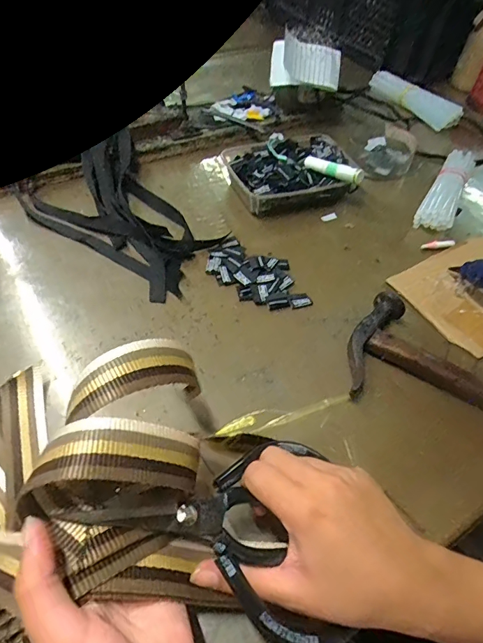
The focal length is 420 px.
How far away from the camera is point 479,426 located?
1.246ft

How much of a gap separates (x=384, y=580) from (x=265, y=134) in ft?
1.973

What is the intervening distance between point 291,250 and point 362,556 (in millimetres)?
347

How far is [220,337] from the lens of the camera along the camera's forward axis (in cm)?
41.9

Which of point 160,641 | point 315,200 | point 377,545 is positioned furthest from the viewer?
point 315,200

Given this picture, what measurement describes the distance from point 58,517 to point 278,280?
316 millimetres

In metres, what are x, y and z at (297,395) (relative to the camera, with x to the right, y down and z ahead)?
(0.052, 0.069, 0.388)

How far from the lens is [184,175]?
1.972ft

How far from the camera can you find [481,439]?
1.226 ft

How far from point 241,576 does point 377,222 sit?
0.457m

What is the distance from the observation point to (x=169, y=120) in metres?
0.621

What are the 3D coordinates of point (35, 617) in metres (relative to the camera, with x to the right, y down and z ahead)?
(-0.087, 0.124, 0.176)

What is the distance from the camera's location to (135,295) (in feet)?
1.460

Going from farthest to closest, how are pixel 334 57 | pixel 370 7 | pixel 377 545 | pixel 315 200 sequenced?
pixel 370 7, pixel 334 57, pixel 315 200, pixel 377 545

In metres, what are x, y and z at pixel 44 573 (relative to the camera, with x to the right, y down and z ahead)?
(-0.087, 0.112, 0.186)

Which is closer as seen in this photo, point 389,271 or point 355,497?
point 355,497

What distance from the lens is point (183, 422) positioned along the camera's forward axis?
36.3 cm

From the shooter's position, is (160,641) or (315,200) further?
(315,200)

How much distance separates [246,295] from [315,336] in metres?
0.086

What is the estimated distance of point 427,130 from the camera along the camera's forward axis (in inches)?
29.16

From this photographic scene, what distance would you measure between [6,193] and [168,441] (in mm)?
458

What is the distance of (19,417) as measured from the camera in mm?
342

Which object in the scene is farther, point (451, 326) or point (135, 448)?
point (451, 326)
